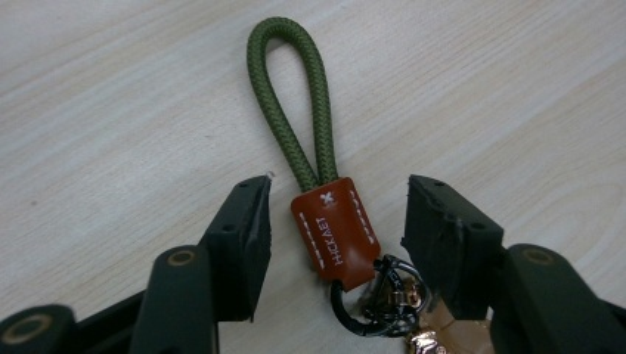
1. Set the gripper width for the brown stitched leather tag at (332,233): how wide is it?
2.5 cm
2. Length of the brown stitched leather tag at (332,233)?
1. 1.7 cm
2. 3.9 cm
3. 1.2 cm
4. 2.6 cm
2
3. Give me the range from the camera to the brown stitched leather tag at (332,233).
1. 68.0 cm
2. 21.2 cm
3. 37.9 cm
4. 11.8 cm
4
